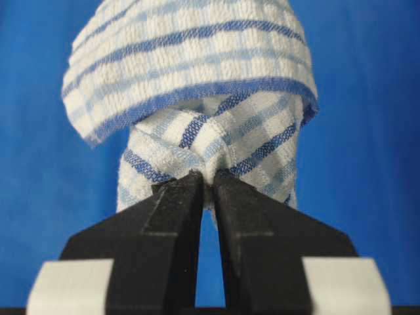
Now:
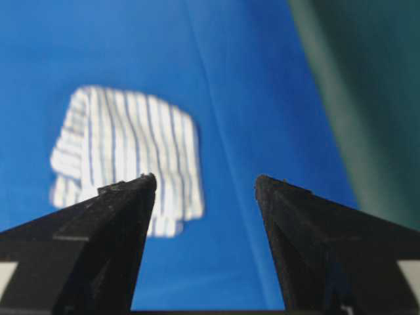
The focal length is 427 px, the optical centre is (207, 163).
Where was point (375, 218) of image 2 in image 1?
on the gripper
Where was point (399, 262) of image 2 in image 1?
on the gripper
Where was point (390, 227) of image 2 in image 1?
on the gripper
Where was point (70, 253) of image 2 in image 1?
on the gripper
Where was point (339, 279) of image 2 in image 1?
on the gripper
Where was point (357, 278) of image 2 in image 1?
on the gripper
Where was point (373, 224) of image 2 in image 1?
on the gripper
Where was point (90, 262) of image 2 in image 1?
on the gripper
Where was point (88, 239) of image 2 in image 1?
on the gripper
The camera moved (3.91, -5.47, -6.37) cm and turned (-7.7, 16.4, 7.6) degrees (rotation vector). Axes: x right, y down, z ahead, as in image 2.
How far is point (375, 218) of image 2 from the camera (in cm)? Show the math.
In image 1: it moves with the camera, so can't triangulate
Estimated depth ≈ 9.9 cm
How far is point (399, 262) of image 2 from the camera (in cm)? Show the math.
In image 1: it moves with the camera, so can't triangulate
Estimated depth ≈ 7.8 cm
